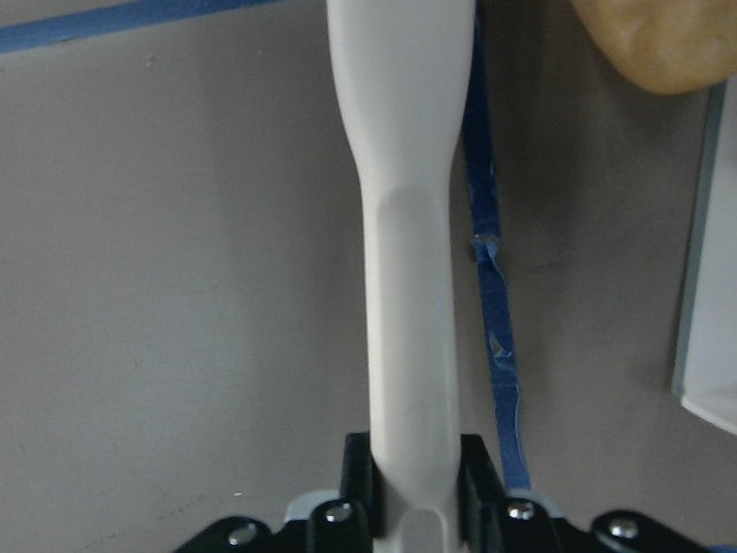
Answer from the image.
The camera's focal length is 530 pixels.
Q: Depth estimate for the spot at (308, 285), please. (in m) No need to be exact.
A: Approximately 0.21 m
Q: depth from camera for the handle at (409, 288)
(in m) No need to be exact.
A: Approximately 0.14 m
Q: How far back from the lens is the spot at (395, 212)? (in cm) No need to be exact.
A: Approximately 14 cm
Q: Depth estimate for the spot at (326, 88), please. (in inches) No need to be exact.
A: Approximately 8 in
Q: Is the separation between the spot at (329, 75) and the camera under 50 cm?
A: Yes
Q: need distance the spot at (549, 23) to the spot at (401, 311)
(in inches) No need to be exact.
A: Approximately 5 in
